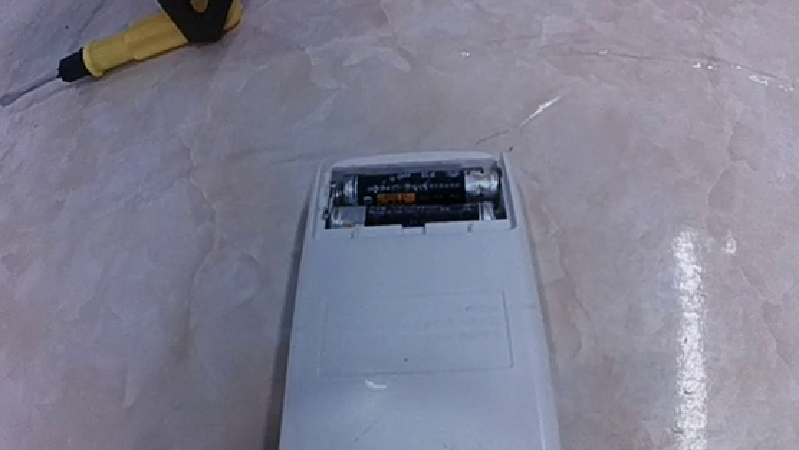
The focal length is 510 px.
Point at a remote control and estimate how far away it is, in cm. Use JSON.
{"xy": [417, 378], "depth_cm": 9.6}
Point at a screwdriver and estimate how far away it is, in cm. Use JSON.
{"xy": [144, 38], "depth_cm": 19.9}
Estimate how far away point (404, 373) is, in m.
0.10
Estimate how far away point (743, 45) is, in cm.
16.3
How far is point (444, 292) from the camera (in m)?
0.11
